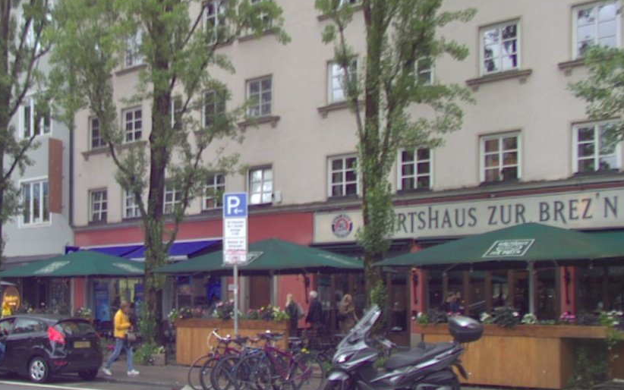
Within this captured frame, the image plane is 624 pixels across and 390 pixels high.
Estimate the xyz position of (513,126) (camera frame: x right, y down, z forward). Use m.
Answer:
(5.20, -1.71, 22.43)

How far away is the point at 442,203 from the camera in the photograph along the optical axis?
23060 millimetres

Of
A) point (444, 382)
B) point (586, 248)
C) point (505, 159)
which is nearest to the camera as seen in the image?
point (444, 382)

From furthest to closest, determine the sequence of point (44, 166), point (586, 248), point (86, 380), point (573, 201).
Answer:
point (44, 166) > point (573, 201) > point (86, 380) > point (586, 248)

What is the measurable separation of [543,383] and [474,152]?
939 cm

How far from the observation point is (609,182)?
2098 centimetres

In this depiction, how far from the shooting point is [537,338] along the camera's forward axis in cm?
1458

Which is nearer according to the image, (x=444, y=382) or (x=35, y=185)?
(x=444, y=382)

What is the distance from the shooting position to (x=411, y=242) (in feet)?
76.5

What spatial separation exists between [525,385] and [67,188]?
70.9 ft

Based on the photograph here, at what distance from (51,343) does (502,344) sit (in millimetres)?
8725

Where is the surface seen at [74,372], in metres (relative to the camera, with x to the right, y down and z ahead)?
(-4.85, 3.52, 14.79)

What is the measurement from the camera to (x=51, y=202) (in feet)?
115

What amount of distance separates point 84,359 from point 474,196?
11.8m

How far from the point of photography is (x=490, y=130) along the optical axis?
893 inches

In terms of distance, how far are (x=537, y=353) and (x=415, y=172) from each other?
974 cm

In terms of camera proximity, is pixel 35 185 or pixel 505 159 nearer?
pixel 505 159

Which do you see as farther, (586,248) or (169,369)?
(169,369)

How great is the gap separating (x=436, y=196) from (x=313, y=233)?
4.04 metres

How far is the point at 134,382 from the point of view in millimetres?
15893

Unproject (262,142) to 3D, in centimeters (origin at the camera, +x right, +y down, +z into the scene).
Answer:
(-176, -173, 2629)

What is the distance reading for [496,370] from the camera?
14.9m

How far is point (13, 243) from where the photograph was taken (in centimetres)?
3204
